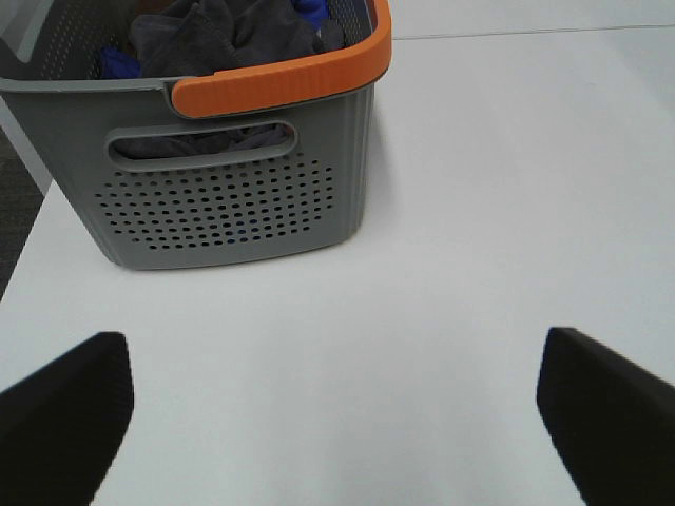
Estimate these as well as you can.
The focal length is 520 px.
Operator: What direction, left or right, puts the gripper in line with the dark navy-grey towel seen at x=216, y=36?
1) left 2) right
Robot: 1) left
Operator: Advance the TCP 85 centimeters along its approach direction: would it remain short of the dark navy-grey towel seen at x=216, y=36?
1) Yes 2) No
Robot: 2) No
